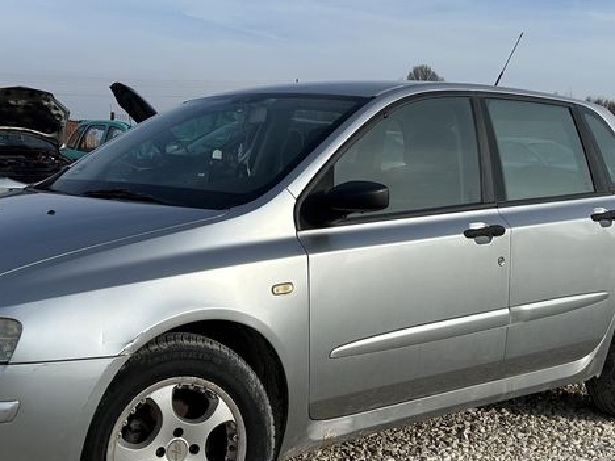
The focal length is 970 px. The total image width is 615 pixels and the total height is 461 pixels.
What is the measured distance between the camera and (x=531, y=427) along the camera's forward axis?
4.93 m

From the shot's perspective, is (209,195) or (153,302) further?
(209,195)

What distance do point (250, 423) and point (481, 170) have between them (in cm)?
166

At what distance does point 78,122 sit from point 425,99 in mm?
13442

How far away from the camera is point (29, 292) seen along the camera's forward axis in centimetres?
300

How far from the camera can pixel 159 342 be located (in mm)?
3183

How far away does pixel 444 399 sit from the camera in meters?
4.11

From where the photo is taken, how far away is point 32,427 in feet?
9.68

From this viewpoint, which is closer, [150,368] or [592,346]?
[150,368]

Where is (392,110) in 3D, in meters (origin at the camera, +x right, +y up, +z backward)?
(0.36, 0.51, -4.11)

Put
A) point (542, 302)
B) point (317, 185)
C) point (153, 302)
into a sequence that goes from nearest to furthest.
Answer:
point (153, 302)
point (317, 185)
point (542, 302)

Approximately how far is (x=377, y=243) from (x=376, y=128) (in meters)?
0.53

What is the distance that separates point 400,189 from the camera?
13.1 feet

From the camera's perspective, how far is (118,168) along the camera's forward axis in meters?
4.29

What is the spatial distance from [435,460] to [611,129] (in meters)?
2.09

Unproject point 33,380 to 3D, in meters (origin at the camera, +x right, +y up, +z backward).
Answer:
(-0.82, -0.45, -2.93)

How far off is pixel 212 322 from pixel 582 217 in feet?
6.91

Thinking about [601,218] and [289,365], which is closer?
[289,365]

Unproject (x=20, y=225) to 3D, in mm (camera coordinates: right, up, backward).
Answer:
(-1059, 19, -3556)

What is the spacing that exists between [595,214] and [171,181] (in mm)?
2091

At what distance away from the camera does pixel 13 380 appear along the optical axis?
2.92 meters

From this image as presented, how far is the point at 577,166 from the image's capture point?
4899mm

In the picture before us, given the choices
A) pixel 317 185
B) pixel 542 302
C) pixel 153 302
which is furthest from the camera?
pixel 542 302
